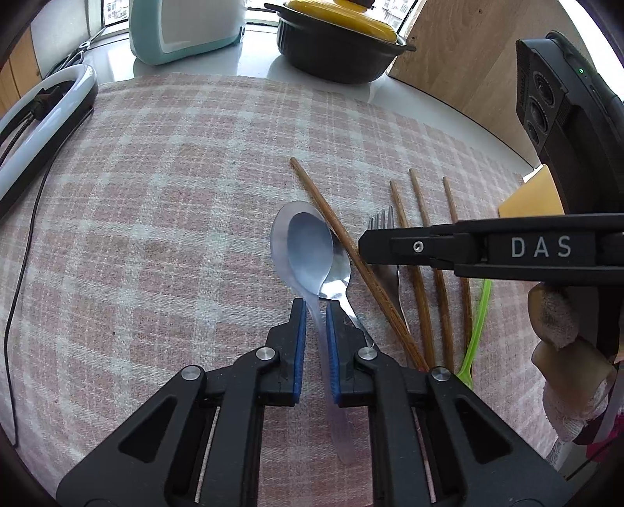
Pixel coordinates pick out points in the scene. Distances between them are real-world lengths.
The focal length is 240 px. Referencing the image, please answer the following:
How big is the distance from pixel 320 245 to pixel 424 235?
0.200 feet

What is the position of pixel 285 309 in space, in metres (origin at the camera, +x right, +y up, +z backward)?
(-0.015, -0.034, -0.126)

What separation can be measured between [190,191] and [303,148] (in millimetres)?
90

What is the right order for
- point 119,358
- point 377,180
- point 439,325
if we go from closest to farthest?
point 119,358 < point 439,325 < point 377,180

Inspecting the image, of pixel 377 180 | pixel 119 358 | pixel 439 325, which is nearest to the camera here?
pixel 119 358

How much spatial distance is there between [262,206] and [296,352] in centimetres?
9.4

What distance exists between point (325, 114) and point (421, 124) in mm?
138

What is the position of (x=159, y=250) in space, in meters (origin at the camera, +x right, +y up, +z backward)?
(-0.086, -0.002, -0.116)

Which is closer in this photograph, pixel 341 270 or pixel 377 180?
pixel 341 270

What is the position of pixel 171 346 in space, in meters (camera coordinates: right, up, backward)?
(-0.072, -0.051, -0.100)

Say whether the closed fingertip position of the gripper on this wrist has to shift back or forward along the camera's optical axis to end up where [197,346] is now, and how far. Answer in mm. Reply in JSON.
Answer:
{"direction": "back", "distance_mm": 26}

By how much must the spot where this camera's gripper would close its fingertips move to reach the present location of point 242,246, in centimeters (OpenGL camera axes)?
(-3.9, 3.5, -0.1)

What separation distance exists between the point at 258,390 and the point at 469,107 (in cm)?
52.6

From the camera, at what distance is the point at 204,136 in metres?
0.153

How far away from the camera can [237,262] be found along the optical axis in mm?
127

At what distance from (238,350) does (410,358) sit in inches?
4.01

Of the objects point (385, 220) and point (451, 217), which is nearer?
point (385, 220)

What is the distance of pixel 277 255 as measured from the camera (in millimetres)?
135

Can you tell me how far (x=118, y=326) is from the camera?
3.65 inches

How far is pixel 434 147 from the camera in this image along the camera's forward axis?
238 mm

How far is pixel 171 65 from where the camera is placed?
0.184 m

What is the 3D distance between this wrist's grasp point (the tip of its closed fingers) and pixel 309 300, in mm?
6

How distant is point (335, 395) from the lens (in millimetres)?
66

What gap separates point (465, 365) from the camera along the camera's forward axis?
12.3cm

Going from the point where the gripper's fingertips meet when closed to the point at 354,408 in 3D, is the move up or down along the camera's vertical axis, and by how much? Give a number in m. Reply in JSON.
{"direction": "down", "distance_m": 0.057}

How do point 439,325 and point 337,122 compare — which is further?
point 337,122

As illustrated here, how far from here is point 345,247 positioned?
144 millimetres
